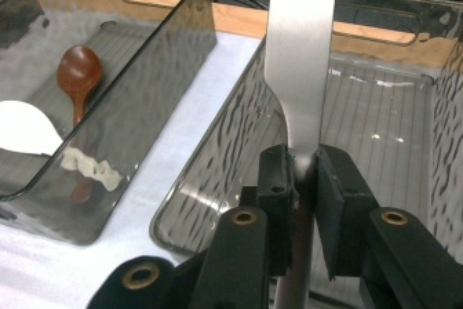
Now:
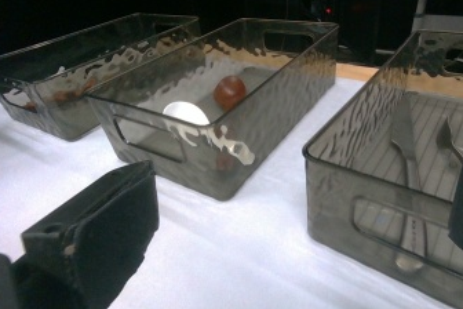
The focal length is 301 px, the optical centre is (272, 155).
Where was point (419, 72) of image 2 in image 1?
hidden
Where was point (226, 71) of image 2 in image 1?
[73, 32]
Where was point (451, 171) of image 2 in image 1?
hidden
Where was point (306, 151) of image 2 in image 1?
[156, 227]
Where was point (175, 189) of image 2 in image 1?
[20, 239]
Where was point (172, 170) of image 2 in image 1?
[5, 220]
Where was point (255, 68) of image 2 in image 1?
[116, 23]
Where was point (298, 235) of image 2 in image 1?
hidden
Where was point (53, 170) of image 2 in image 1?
out of view
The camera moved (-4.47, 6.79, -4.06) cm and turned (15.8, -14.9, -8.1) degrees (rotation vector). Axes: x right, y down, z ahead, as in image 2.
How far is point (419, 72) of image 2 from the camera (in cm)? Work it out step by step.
In image 1: hidden, so can't triangulate
Estimated depth ≈ 35.2 cm
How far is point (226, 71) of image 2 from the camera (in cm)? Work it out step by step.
In image 1: (73, 32)
Lens distortion: small
Without the rotation = (73, 32) rotated by (-15.8, 14.9, 8.1) degrees = (190, 113)
Parallax in y = 113 − 71 = 42 px
Pixels from centre = 113 − 155 = -42 px
Depth = (focal length × move down − pixels from centre × move ahead) / parallax = (301 × 6.79 − (-42) × (-4.06)) / 42 = (2043.79 − 170.52) / 42 = 1873.27 / 42 = 44.6 cm
